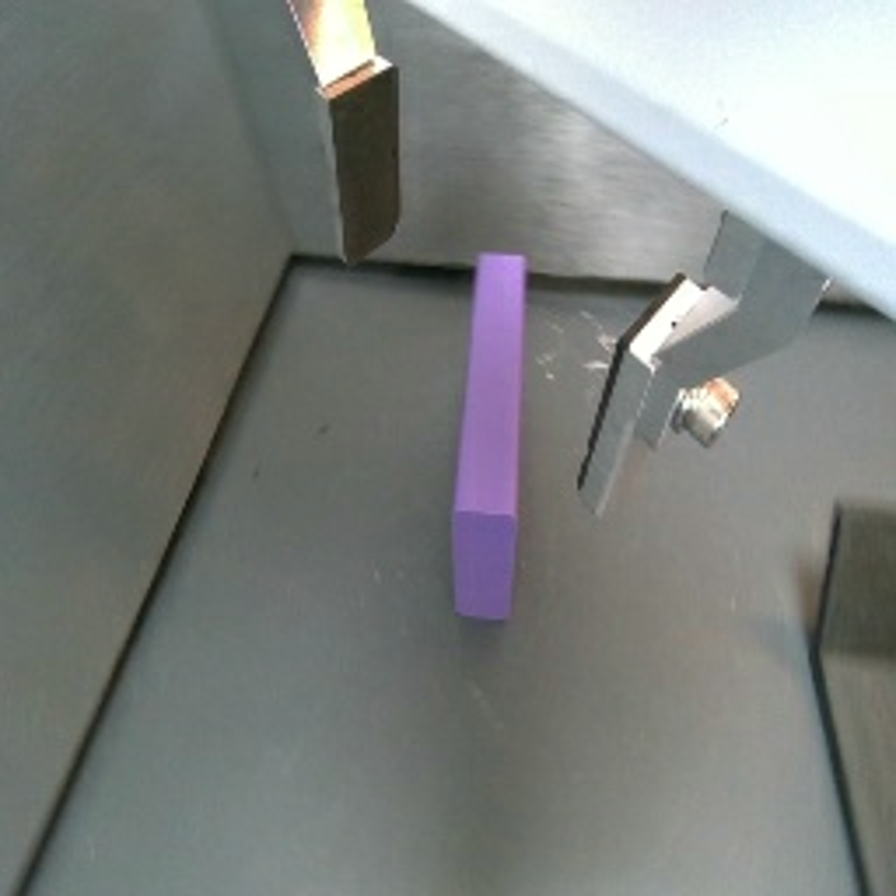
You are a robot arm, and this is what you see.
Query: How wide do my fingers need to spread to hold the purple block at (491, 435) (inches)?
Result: 0.7 in
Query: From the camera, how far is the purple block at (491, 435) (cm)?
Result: 18.4 cm
